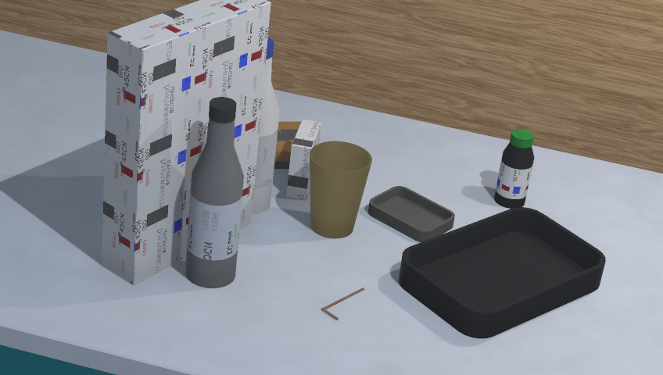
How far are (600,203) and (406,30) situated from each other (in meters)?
0.508

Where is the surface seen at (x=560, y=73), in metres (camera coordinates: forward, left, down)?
(2.215, -0.366, -0.182)

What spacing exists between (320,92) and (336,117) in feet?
1.032

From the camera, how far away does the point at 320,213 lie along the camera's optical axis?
173.7cm

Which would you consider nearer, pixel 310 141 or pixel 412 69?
pixel 310 141

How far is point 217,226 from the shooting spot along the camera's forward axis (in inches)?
62.62

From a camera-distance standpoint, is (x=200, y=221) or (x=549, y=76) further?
(x=549, y=76)

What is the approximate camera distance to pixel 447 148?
199.1 cm

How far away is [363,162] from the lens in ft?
5.729

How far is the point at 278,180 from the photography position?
6.116ft

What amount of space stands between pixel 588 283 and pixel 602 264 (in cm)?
3.0

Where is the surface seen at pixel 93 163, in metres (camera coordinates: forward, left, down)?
(1.850, 0.318, -0.032)

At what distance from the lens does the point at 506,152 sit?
1837mm

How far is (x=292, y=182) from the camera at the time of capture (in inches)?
71.46

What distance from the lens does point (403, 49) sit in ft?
7.432

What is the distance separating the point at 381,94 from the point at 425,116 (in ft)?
0.272

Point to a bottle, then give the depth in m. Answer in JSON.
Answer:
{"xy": [215, 202], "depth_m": 1.573}

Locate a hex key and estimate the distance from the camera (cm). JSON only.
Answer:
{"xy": [338, 301], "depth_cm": 163.5}

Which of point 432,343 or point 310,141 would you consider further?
point 310,141
